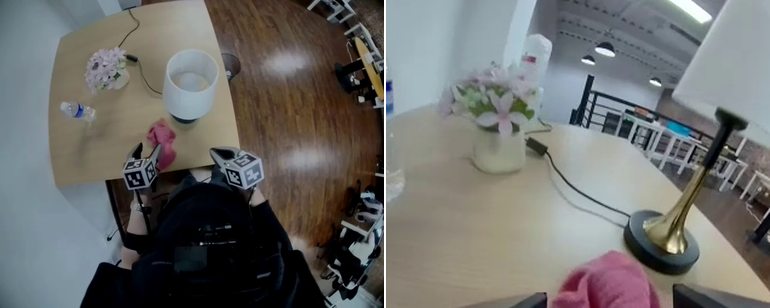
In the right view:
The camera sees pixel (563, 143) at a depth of 62.9 cm.
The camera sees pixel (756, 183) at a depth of 308.5 cm.
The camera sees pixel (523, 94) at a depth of 31.2 cm.
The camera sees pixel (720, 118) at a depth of 19.0 cm.
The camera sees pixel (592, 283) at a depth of 14.3 cm.
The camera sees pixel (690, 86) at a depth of 17.4 cm.
